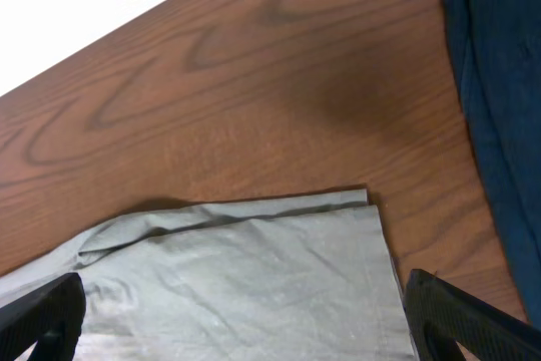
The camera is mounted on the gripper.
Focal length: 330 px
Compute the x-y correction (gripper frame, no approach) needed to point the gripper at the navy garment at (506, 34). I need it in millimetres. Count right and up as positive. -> (191, 70)
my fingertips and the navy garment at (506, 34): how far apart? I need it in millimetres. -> 275
